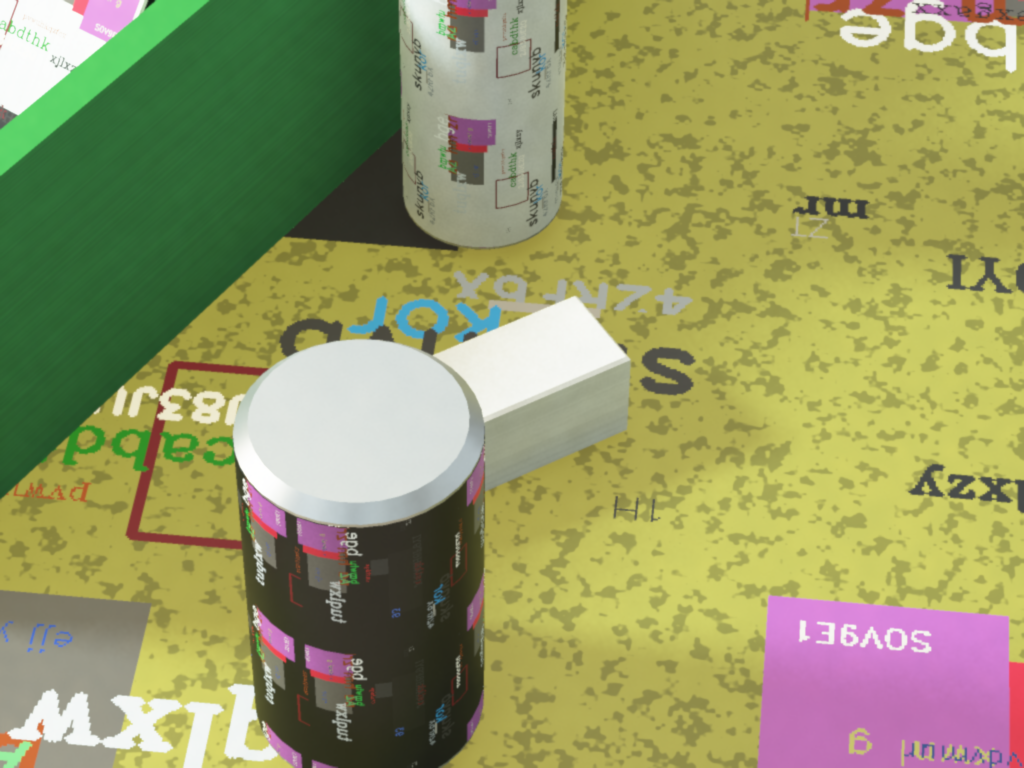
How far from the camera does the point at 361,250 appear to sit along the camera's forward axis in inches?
40.58

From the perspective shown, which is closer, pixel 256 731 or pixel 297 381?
pixel 297 381

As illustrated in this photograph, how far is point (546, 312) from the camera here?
964 millimetres

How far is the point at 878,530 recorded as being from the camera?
949 mm

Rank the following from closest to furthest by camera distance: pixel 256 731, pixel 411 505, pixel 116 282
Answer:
pixel 411 505, pixel 256 731, pixel 116 282

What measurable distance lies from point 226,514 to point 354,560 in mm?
155

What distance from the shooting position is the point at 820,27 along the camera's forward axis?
1.11 m

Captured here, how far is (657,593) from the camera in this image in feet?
3.05

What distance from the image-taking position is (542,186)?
1.02 m

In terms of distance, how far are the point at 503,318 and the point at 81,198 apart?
15.7 cm

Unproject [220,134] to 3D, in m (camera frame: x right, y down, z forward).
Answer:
(-0.091, -0.078, 0.971)

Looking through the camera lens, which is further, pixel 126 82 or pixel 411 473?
pixel 126 82

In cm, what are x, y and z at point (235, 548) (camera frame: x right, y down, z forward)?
(-8.4, 5.0, 94.2)

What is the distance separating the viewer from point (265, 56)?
97.4 cm

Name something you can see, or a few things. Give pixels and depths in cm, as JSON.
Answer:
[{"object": "can", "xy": [363, 555], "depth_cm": 80.2}]

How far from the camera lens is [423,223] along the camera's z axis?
102.9cm

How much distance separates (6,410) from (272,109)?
0.14 m

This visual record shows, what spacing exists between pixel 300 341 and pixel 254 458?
0.658ft
